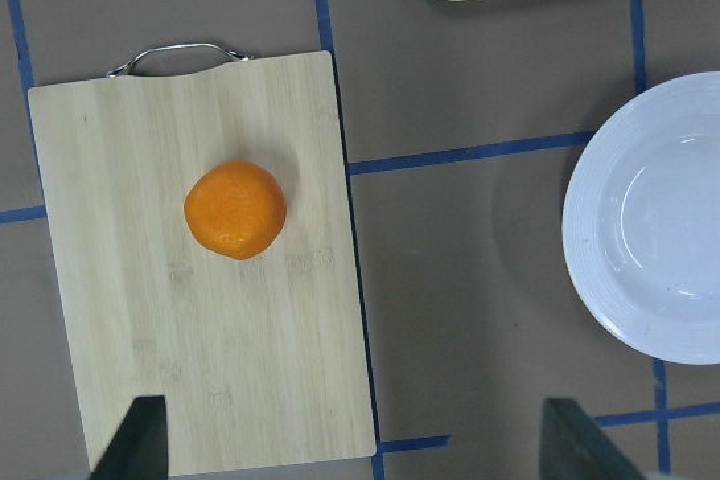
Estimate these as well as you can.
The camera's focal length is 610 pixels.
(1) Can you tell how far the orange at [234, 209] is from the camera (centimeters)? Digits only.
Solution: 43.0
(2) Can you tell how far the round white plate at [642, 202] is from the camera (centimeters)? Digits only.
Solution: 48.6
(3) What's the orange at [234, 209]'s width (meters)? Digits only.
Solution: 0.069
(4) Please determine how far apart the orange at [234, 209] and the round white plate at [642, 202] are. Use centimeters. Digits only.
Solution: 32.4
